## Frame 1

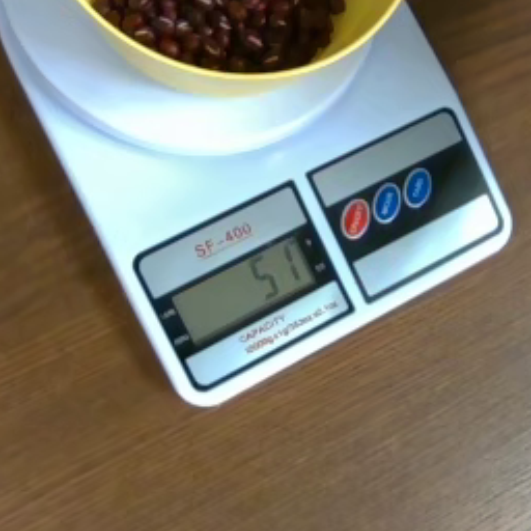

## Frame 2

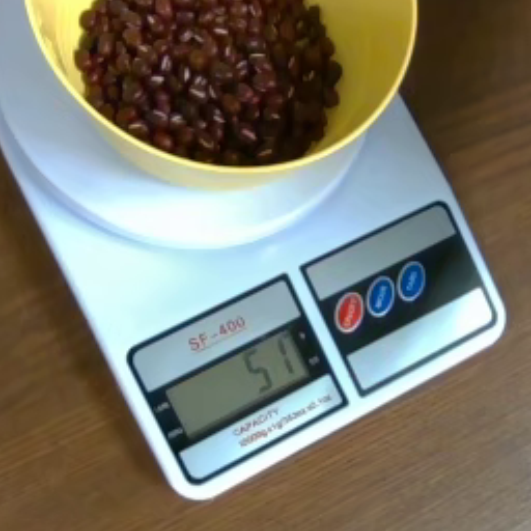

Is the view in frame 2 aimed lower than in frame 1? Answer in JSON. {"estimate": "no"}
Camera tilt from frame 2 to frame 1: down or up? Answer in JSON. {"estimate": "down"}
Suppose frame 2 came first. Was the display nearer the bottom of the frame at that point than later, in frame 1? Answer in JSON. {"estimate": "yes"}
